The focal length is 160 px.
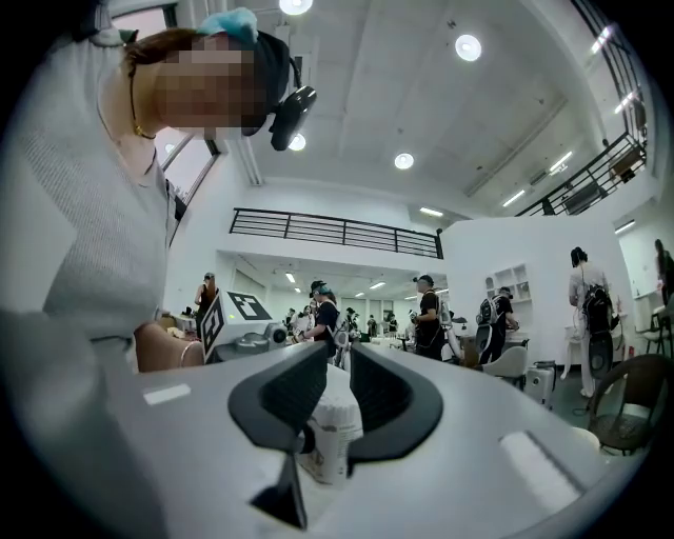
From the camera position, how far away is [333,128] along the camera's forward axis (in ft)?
12.164

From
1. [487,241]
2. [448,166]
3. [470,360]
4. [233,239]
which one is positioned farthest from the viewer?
[448,166]

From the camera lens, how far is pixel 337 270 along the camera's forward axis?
4.450m

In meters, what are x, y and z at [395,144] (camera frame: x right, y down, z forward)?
(1.648, -3.632, 3.989)

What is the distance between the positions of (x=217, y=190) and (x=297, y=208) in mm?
2105

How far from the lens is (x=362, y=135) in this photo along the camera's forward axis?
3.824 m

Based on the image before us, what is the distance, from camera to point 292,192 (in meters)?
4.448

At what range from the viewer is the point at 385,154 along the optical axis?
4348mm

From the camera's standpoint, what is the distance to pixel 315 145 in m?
4.245

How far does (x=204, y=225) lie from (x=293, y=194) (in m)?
2.588

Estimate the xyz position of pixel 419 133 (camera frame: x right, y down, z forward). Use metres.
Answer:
(2.256, -3.777, 3.495)

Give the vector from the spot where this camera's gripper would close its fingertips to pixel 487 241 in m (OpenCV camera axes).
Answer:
(3.151, -0.556, 2.582)

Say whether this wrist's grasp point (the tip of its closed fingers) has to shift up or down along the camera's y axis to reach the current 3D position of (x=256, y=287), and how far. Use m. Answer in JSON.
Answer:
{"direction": "down", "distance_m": 0.952}

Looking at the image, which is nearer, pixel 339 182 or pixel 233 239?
pixel 233 239

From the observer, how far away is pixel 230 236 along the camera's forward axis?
3.543 metres

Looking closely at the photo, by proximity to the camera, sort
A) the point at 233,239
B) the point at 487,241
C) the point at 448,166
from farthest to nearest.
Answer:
the point at 448,166
the point at 233,239
the point at 487,241

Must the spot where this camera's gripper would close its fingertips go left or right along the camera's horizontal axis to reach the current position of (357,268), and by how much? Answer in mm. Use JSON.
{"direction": "right", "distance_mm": 452}

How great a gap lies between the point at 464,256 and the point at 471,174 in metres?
3.725

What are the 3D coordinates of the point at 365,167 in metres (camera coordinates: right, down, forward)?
(0.858, -3.313, 4.899)

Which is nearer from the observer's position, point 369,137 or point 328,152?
point 369,137

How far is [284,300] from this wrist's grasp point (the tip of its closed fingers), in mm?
7958

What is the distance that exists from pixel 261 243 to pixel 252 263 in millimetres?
1601

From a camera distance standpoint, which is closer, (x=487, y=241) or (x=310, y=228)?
(x=487, y=241)

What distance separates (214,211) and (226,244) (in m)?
0.896

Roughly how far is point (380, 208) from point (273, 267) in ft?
13.076

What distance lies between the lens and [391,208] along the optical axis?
4.858m

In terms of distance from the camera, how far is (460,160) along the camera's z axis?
3996mm
